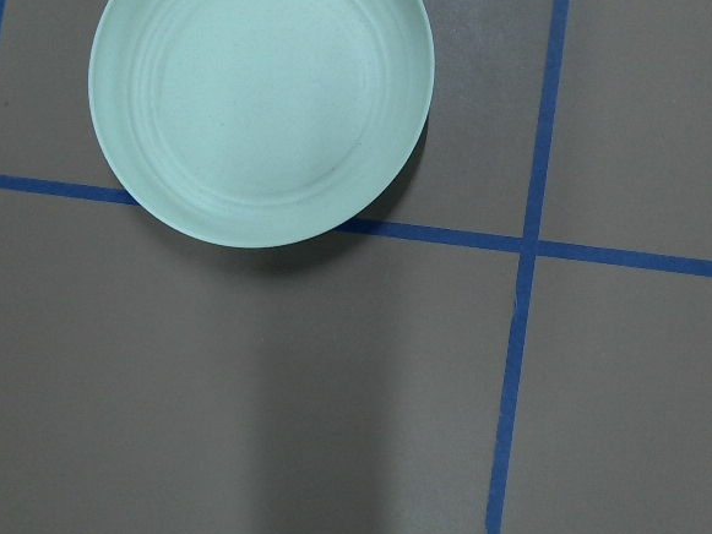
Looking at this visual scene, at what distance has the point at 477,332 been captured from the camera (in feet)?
1.218

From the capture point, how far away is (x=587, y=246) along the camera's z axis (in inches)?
14.39

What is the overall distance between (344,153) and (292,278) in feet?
0.301

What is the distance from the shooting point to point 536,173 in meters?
0.370

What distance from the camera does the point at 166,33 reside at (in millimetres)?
391

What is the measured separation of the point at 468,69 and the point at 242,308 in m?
0.223

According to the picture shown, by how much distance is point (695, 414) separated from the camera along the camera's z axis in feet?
1.166

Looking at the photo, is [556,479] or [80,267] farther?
[80,267]

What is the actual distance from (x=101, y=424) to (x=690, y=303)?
15.83 inches

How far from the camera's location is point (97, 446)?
1.303 ft

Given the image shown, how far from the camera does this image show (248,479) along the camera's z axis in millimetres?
385

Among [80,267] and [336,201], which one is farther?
[80,267]

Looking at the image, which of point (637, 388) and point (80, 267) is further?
point (80, 267)

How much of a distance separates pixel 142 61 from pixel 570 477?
0.398 metres

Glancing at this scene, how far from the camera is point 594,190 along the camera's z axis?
14.41 inches

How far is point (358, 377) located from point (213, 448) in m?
0.112

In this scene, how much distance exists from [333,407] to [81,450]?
0.183 m

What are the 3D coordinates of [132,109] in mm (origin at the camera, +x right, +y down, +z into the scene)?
(-153, -108, 386)

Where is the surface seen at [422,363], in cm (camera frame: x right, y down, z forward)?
(4.4, 6.4, 37.5)

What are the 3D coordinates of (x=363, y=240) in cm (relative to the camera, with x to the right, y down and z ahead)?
(0.5, -1.8, 38.1)

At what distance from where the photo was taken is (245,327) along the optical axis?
388 mm
